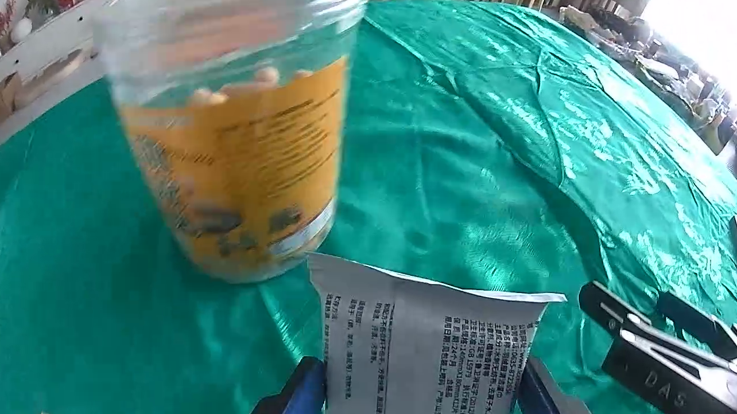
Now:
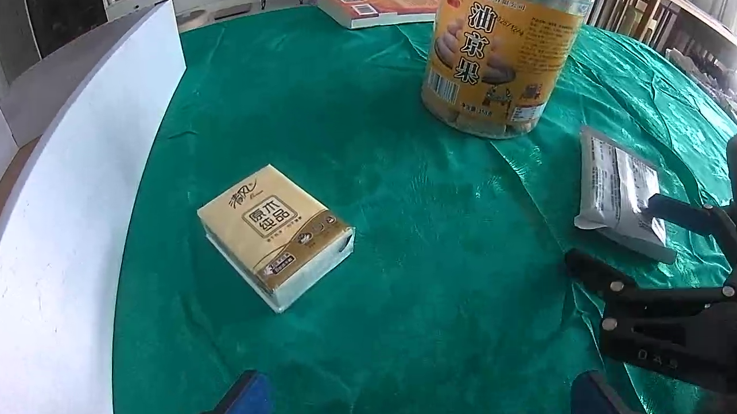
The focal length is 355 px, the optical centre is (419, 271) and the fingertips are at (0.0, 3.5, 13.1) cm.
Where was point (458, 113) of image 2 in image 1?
[208, 267]
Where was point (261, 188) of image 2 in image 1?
out of view
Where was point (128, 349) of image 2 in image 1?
out of view
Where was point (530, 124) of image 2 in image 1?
[315, 240]
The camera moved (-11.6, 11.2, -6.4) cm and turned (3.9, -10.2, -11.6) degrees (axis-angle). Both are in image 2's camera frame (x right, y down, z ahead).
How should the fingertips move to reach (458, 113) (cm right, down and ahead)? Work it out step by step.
In image 1: (208, 267)
Lens distortion: too large to triangulate
Depth by eye ≈ 25.4 cm
Right of the camera ≈ 3.0 cm
Down from the camera ≈ -12.3 cm
Offset = (right, down, depth) - fingertips = (3.0, -12.3, 25.4) - (0.0, 3.5, 13.1) = (3.0, -15.8, 12.3) cm
Between the fingers? no
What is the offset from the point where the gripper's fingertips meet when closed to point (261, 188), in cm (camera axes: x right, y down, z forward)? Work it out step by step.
In image 1: out of view, so can't triangulate
Depth by eye ≈ 17.7 cm
Right of the camera ≈ -8.7 cm
Down from the camera ≈ -4.6 cm
Offset = (right, down, depth) - fingertips = (-8.7, -4.6, 17.7) - (0.0, 3.5, 13.1) = (-8.7, -8.1, 4.6) cm
Between the fingers? no
